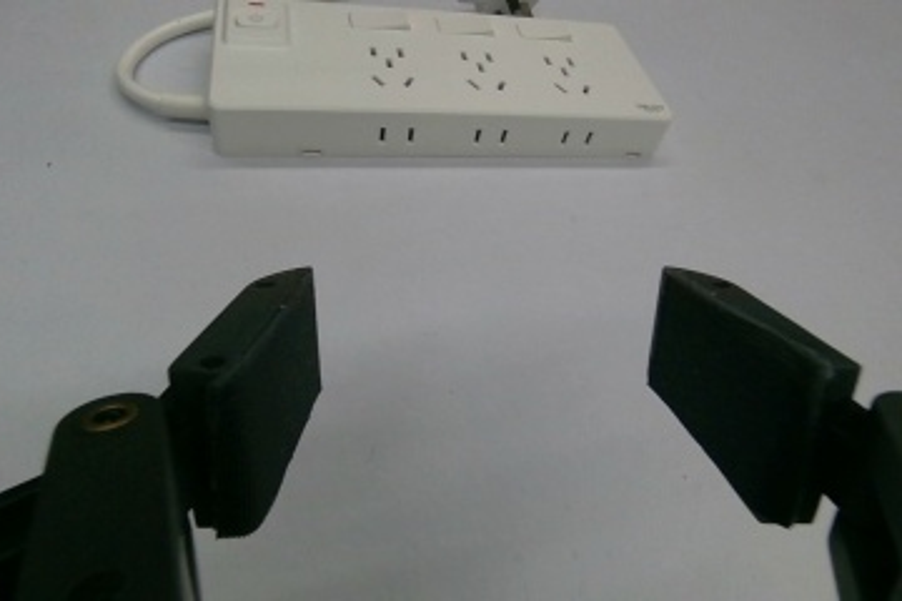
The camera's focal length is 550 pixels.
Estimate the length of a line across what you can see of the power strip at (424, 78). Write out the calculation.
Physical size ≈ 21.0 cm
Edges: (211, 77), (650, 80)
Size in pixels = sqrt((650 - 211)^2 + (80 - 77)^2) = 439 px
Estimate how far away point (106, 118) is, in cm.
23.2
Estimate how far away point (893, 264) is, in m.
0.263
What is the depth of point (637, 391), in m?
0.199
